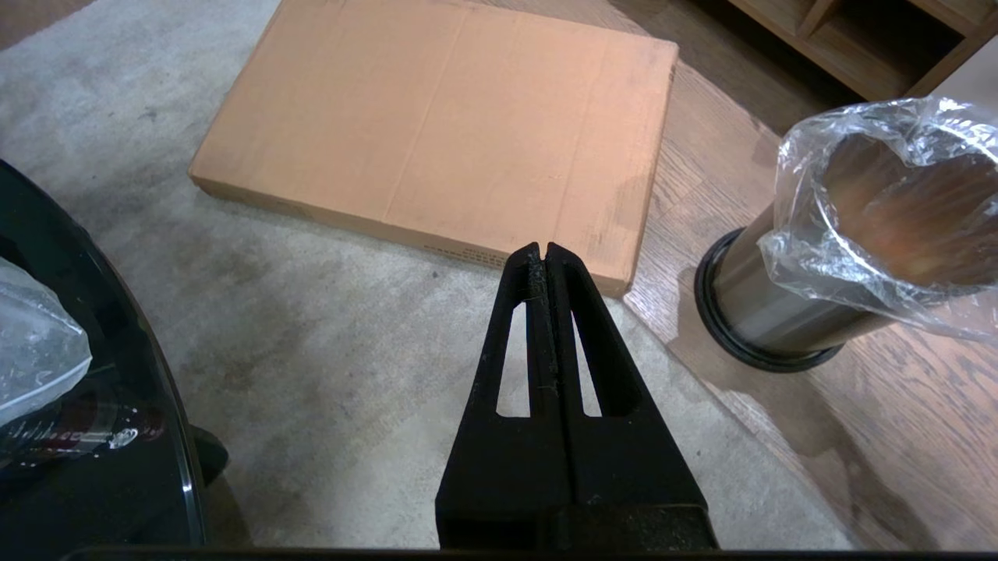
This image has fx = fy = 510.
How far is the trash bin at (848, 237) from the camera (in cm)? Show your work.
Actual size: about 25.2 cm
Edges: (835, 109), (859, 334)
Apparent size = sqrt((859 - 835)^2 + (334 - 109)^2) = 226 px
Depth = focal length * actual size / apparent size = 510 * 25.2 / 226 = 56.9 cm
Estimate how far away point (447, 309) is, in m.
0.782
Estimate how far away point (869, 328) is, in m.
0.567
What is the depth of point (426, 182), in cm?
77.3
